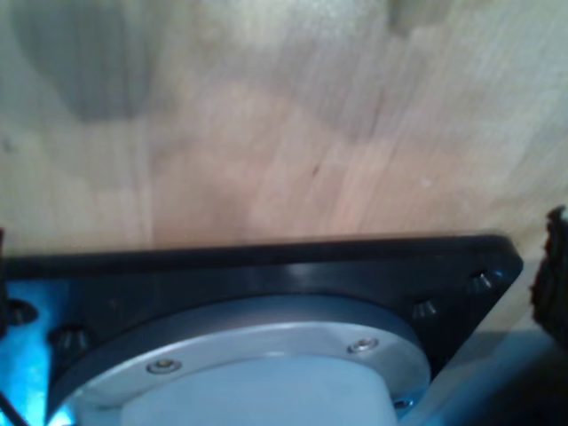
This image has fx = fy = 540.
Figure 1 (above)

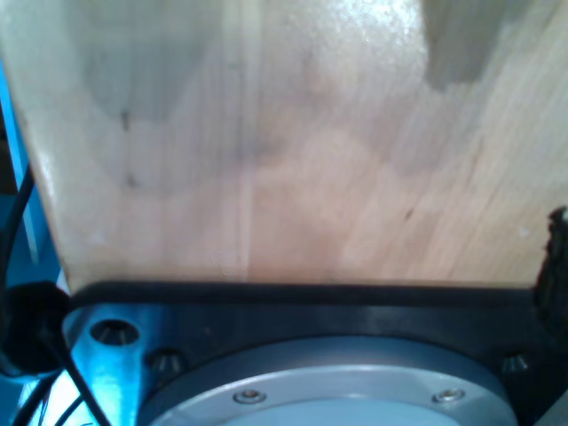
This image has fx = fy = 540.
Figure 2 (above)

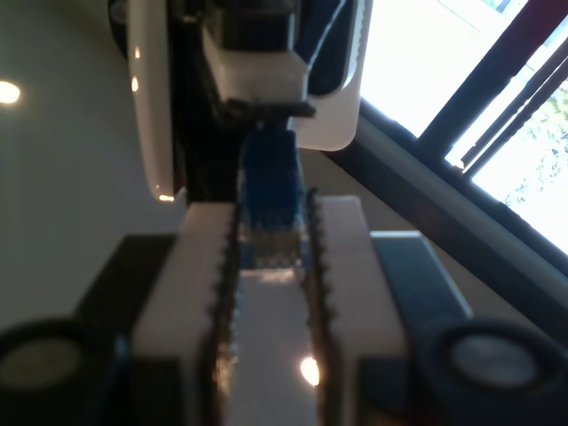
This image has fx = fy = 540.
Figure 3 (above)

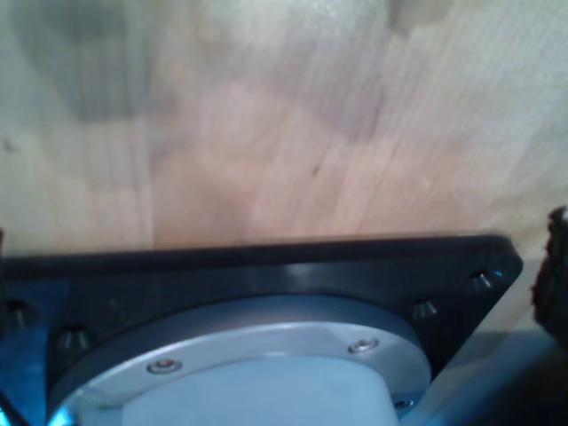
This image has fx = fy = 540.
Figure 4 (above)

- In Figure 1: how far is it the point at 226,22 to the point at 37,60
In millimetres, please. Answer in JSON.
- {"value_mm": 30}
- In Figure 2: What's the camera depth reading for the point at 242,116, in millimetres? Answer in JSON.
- {"value_mm": 99}
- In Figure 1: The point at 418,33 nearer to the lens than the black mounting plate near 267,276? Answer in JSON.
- {"value": true}
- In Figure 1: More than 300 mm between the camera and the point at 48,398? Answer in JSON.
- {"value": false}
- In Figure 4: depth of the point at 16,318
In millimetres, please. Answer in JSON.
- {"value_mm": 127}
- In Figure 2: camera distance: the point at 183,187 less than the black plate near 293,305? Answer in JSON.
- {"value": true}
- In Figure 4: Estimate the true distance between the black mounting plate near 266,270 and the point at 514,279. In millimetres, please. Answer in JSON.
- {"value_mm": 77}
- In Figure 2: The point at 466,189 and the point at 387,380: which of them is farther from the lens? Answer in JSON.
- {"value": "point at 387,380"}
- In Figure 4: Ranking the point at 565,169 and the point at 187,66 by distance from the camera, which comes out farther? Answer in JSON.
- {"value": "point at 565,169"}
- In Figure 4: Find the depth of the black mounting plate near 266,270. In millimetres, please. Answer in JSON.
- {"value_mm": 133}
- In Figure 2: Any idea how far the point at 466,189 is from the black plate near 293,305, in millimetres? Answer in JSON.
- {"value_mm": 49}
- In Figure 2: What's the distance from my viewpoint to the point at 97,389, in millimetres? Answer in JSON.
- {"value_mm": 155}
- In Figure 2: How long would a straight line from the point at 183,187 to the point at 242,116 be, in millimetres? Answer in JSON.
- {"value_mm": 21}
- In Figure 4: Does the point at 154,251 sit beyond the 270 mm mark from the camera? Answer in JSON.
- {"value": false}
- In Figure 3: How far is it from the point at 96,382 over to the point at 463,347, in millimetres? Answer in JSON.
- {"value_mm": 47}
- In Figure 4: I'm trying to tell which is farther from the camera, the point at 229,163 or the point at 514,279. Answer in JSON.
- {"value": "point at 514,279"}
